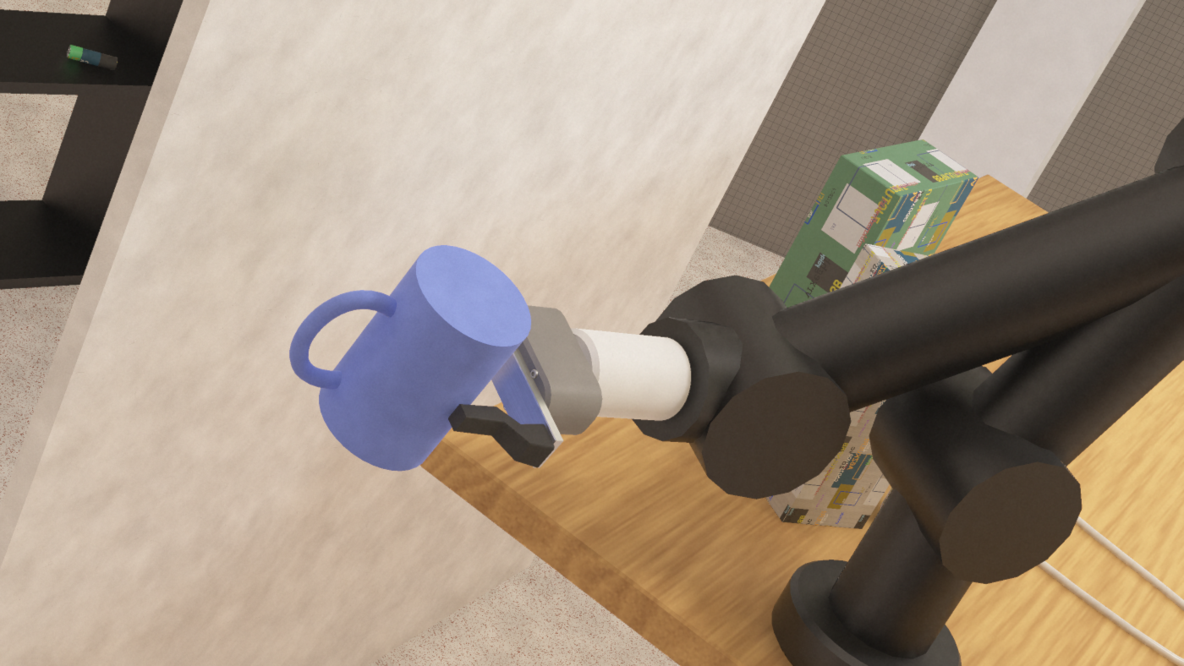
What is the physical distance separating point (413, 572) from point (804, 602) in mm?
1162

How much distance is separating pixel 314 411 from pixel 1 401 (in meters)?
0.873

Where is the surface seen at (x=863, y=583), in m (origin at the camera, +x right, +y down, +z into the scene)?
(0.172, 0.159, 1.265)

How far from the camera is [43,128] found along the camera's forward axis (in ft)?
10.613

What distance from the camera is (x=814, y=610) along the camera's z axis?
4.188ft

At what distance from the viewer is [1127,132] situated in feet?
12.996

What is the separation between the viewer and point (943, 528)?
3.907ft

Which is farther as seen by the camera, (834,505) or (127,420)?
(127,420)

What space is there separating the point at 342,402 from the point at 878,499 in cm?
53.3

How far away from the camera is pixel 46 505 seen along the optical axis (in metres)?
1.555

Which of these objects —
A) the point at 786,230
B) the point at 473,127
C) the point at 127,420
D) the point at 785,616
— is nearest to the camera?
the point at 785,616

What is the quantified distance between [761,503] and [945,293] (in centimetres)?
31.1

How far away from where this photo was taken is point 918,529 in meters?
1.234

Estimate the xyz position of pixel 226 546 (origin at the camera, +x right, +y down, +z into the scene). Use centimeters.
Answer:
(-34.5, 20.2, 188.4)

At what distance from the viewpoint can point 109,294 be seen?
4.748 ft

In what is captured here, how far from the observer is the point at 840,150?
3.995 m

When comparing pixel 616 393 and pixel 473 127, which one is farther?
pixel 473 127
